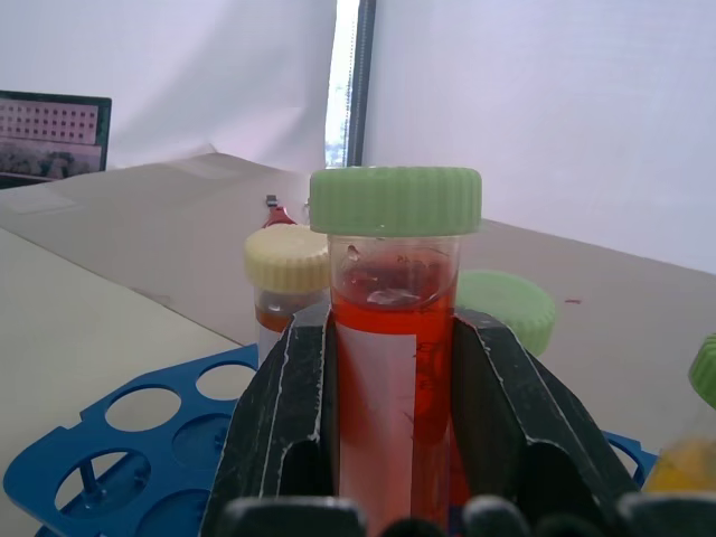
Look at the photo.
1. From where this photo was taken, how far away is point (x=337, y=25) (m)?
approx. 0.859 metres
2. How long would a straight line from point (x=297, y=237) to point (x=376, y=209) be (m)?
approx. 0.083 metres
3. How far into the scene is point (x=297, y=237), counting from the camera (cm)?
approx. 15.3 centimetres
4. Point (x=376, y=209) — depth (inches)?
approx. 2.9 inches
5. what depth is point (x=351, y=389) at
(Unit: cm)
approx. 8.3 centimetres
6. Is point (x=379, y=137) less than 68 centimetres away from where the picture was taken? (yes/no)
no
